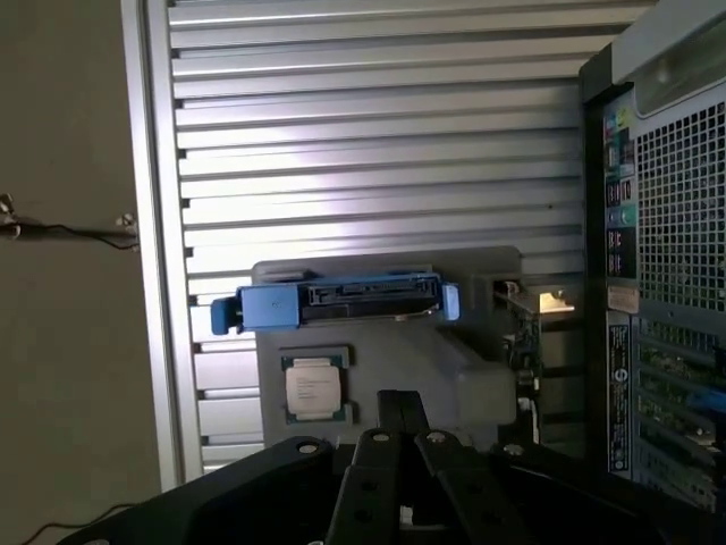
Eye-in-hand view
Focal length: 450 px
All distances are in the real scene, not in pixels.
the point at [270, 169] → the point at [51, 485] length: 1.323 meters
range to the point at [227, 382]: 0.365 meters
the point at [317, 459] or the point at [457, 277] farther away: the point at [457, 277]
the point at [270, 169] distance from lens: 0.358 meters
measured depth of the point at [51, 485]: 1.207 meters
